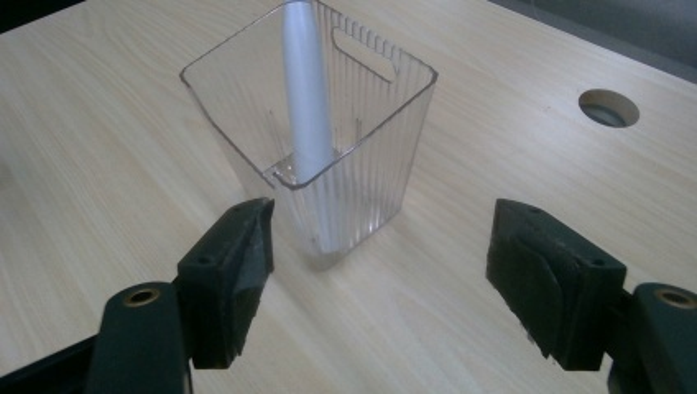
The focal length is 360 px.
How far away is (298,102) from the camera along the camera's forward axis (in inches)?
8.18

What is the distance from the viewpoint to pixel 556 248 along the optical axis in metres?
0.07

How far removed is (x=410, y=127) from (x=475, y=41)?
25.2 centimetres

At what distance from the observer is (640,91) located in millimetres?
326

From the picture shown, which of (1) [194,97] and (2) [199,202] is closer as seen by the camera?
(1) [194,97]

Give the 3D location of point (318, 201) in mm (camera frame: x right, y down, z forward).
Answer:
(-14, 2, 164)

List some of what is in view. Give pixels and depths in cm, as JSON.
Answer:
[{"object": "cup", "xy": [375, 174], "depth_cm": 18.7}]

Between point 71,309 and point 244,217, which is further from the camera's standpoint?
point 71,309

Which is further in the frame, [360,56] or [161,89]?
[161,89]

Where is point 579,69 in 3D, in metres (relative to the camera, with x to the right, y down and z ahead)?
(0.225, -0.123, 0.344)

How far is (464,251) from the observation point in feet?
0.80

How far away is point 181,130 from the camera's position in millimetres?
315

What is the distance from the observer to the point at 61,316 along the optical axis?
228 mm

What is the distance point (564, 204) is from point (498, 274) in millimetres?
205

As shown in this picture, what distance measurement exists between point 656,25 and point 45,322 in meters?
1.92

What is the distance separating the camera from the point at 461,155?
29.0cm

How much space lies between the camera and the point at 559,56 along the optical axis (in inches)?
14.03

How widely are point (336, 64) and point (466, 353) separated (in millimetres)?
195
